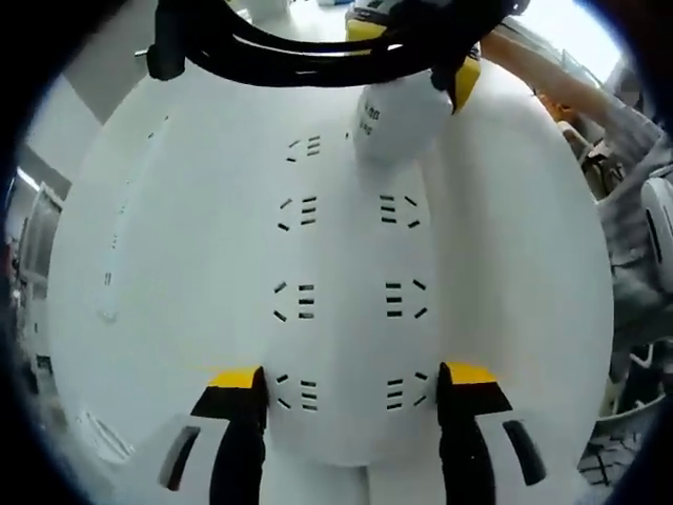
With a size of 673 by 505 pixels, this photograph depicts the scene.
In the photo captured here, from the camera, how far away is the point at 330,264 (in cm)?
10.1

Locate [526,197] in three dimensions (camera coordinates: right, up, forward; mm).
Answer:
(162, 62, 147)

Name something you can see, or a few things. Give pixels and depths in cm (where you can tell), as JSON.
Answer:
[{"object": "charger", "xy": [400, 116]}, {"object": "power strip", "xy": [347, 316], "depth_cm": 9.6}]

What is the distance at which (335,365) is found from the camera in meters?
0.092

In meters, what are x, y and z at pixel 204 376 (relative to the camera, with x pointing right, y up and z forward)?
(-0.101, -0.078, 0.120)

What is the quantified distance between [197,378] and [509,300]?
23.2cm

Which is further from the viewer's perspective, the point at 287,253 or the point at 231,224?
the point at 231,224

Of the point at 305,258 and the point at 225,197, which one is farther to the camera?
the point at 225,197

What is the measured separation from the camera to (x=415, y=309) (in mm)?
98

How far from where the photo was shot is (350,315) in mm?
96

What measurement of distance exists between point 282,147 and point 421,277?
145mm

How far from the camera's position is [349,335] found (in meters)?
0.094

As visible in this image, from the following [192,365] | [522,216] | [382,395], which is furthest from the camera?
[522,216]

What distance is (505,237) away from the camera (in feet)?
0.454

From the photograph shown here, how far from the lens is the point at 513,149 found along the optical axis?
16.0cm

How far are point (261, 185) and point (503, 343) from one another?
0.687ft

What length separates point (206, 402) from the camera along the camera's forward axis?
6.4 cm

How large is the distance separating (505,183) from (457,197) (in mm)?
60
